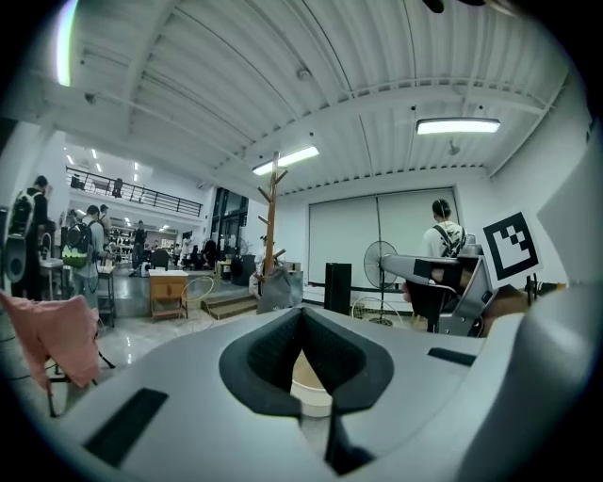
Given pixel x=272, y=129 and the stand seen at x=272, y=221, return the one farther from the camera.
pixel x=272, y=129
